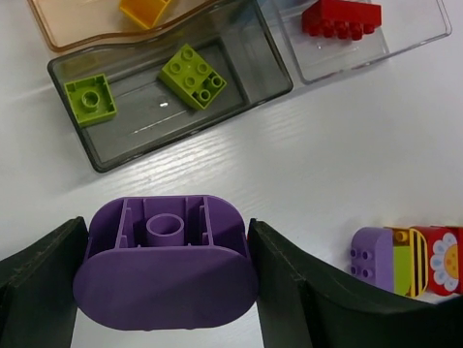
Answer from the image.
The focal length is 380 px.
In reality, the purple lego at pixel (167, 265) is 52 millimeters wide.
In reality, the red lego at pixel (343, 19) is 34 millimeters wide.
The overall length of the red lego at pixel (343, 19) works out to 72 millimeters.
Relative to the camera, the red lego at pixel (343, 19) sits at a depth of 335 millimeters.
